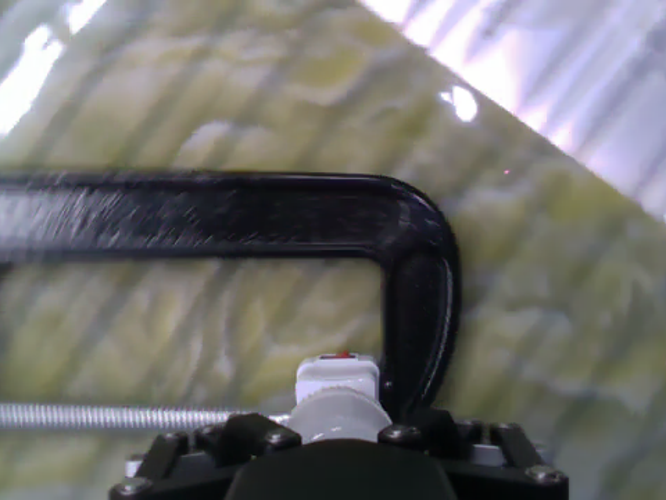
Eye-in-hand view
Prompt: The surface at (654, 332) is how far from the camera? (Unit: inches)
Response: around 13.1 inches

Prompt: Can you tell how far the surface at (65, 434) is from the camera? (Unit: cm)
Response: around 34.6 centimetres

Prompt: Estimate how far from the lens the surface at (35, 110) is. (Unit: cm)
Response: around 34.4 centimetres

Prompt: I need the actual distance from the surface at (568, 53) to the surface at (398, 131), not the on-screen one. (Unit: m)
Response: around 0.101 metres

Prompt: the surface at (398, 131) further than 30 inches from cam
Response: no

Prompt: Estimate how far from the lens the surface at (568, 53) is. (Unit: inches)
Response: around 13.2 inches

